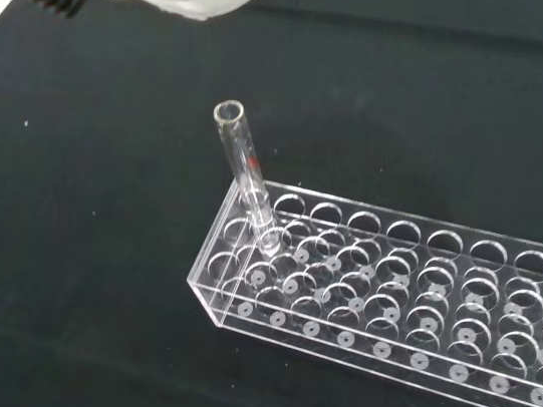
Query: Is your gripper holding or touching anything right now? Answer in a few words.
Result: Nothing that can be seen.
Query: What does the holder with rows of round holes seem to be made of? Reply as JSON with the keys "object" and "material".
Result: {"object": "holder with rows of round holes", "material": "clear plastic"}
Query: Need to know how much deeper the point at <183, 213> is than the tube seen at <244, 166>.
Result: 12.6 cm
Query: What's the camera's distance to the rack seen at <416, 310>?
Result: 40.0 cm
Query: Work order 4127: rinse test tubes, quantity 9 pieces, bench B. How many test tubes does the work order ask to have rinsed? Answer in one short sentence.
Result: The work order asks for 9 pieces to be rinsed.
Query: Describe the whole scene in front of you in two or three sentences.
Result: A transparent rack with rows of round holes sits on a dark, plain surface. A single glass test tube with a small red mark stands at a slant near the rack's left end, and the other holes in view look empty. Part of something white and a dark ridged piece show at the top edge of the view.
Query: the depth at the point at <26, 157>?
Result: 52.6 cm
